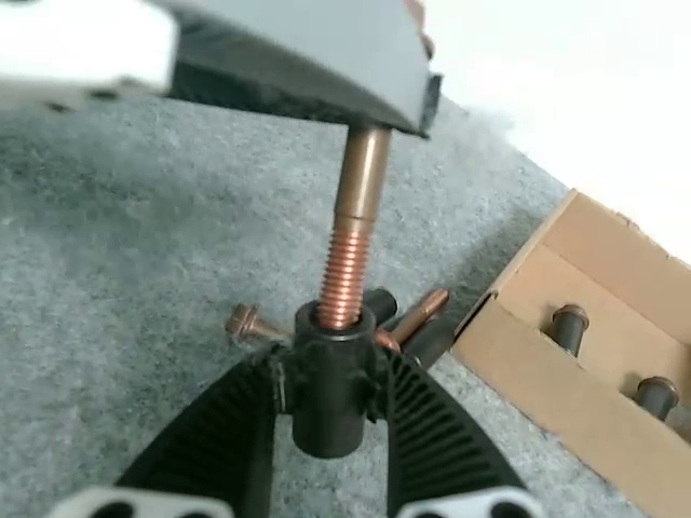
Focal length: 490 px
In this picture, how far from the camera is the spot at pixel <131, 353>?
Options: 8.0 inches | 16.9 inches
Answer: 8.0 inches
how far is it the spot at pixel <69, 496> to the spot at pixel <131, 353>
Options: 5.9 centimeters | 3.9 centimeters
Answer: 5.9 centimeters
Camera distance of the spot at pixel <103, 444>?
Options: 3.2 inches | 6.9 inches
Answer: 6.9 inches
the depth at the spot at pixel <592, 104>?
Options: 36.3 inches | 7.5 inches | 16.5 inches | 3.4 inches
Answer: 16.5 inches
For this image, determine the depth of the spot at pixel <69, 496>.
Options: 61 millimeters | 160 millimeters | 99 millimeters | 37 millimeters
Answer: 160 millimeters
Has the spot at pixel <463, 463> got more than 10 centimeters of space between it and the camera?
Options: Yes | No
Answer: No
